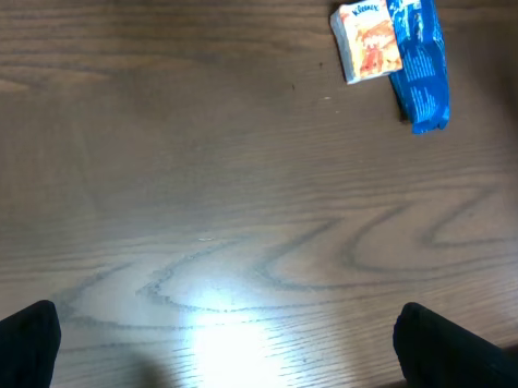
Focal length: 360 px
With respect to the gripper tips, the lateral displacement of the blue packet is 7.7 inches right.
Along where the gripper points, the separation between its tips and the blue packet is 11.7 inches.
